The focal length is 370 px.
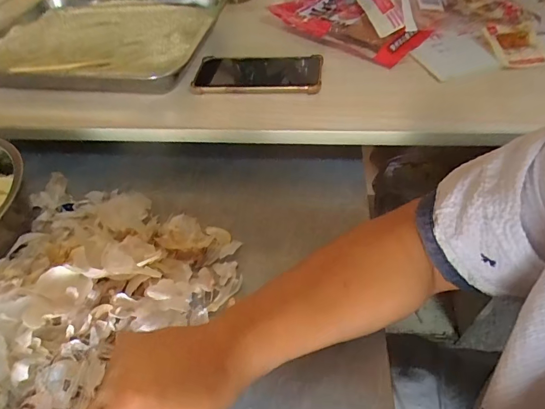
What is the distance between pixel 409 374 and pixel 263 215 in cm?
27.0

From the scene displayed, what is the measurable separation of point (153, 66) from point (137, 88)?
0.034 meters

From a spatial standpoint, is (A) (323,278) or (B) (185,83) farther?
(B) (185,83)

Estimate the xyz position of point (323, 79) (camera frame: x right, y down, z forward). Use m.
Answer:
(0.065, -0.159, 0.469)

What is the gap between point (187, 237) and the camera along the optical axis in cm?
38.9

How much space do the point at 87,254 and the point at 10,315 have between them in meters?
0.072

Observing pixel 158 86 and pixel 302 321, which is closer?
pixel 302 321

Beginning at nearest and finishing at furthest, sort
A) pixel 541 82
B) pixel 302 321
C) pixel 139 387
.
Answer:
1. pixel 139 387
2. pixel 302 321
3. pixel 541 82

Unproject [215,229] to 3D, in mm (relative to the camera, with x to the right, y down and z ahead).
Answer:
(-63, 27, 407)

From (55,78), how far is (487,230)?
520 mm

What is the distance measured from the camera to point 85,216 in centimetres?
40.4

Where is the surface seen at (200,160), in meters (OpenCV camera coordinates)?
(-0.095, -0.058, 0.487)

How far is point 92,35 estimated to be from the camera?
1.890ft

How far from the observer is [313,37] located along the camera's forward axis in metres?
0.563

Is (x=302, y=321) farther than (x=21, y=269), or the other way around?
(x=21, y=269)

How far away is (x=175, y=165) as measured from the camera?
1.617 feet

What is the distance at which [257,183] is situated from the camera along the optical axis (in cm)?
49.1

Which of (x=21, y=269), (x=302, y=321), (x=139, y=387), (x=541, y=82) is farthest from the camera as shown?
(x=541, y=82)

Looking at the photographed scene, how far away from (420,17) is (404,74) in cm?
11.3

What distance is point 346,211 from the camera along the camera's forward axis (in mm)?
504

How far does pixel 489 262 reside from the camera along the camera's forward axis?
0.849 feet

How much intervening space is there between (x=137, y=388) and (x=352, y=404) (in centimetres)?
17.5

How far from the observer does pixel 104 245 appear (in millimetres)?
343
